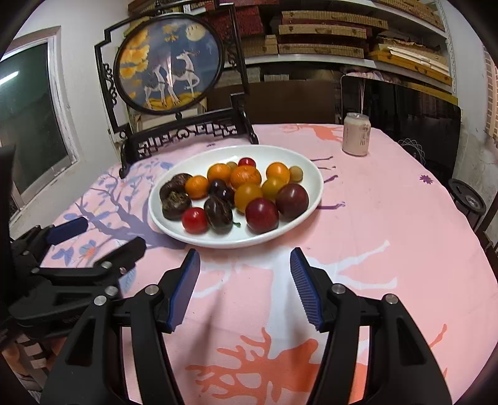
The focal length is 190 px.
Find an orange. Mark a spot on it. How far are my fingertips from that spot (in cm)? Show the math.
Where the fingertips would meet: pixel (247, 257), depth: about 12.9 cm
Orange: pixel (242, 174), depth: about 27.0 cm
Ahead = object depth - fingertip depth = 27.0 - 12.9 = 14.1 cm
Right of the fingertips: about -0.6 cm
Down from the fingertips: about -7.8 cm
Straight-line distance = sqrt(ahead^2 + right^2 + down^2) = sqrt(14.1^2 + (-0.6)^2 + (-7.8)^2) = 16.1 cm
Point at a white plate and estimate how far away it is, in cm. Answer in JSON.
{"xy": [265, 155], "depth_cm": 35.6}
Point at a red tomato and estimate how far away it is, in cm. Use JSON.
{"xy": [194, 222], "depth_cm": 21.4}
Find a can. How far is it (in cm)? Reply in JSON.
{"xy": [355, 135], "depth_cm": 34.3}
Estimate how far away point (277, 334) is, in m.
0.130
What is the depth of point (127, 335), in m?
0.129
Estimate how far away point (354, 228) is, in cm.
20.8
